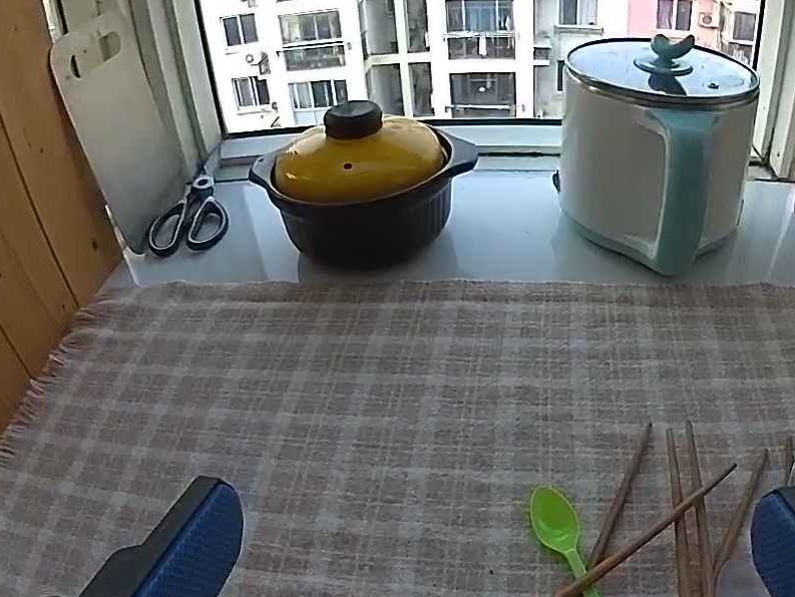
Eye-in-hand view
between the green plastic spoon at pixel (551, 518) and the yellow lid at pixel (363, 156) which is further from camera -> The yellow lid
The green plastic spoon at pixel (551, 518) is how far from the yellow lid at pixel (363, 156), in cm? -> 31.0 cm
